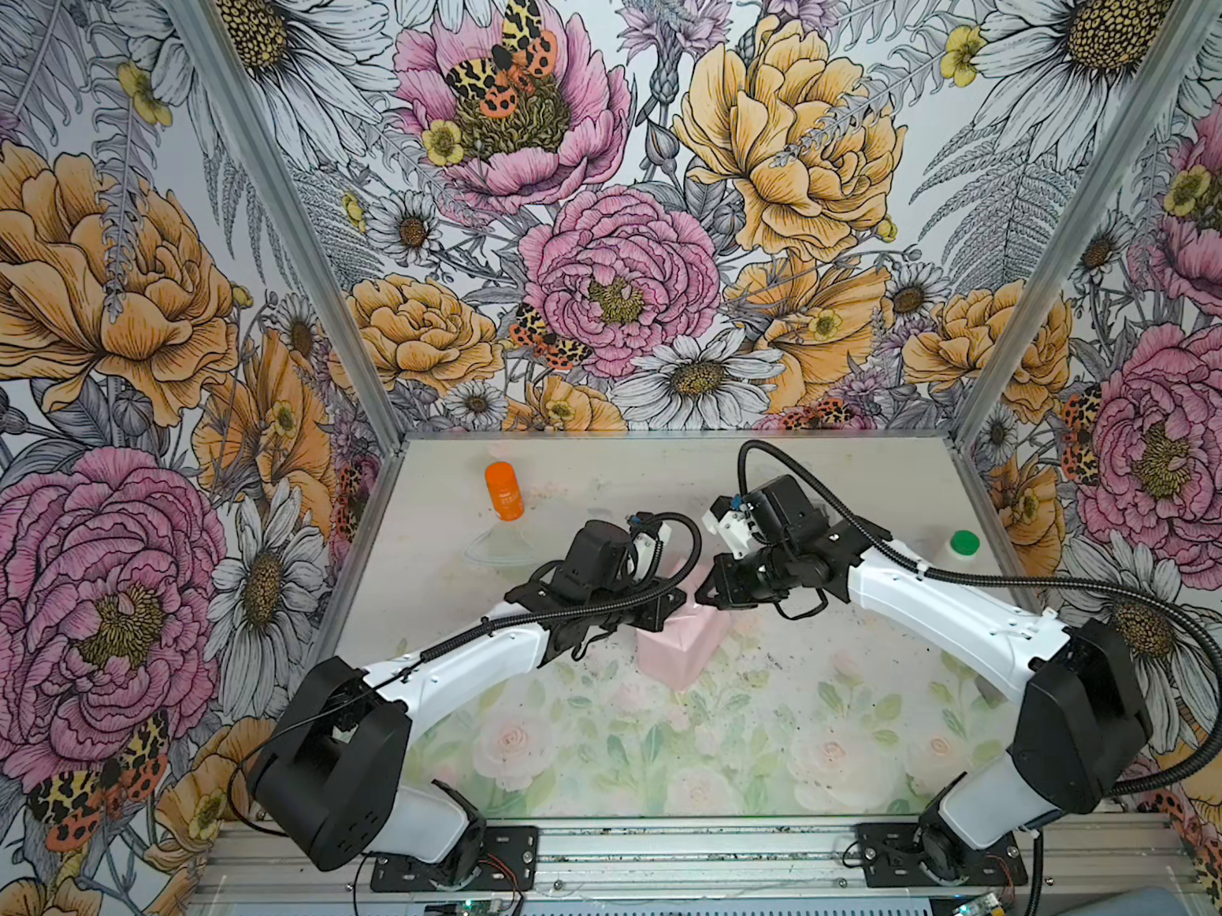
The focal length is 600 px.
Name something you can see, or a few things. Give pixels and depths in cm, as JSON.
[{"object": "aluminium front rail", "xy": [1131, 856], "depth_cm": 76.6}, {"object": "white bottle green cap", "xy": [963, 544], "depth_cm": 95.4}, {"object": "orange tube bottle", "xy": [506, 486], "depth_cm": 105.5}, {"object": "blue-grey cloth pad", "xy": [1141, 915], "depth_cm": 68.6}]
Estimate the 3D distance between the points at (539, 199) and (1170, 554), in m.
1.018
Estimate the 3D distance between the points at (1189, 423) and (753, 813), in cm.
74.9
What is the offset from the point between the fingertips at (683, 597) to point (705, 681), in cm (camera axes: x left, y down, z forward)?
-3.6, 13.8, 6.0
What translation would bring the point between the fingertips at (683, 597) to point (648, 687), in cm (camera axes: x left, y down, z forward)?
5.0, 14.4, 5.3
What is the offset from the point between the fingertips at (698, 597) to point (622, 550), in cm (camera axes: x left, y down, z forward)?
9.7, -7.8, -14.1
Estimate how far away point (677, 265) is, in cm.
100.8
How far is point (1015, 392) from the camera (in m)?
1.123
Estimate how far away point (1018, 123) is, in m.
0.849
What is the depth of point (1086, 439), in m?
0.939
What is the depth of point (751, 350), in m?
1.138
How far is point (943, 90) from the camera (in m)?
0.819
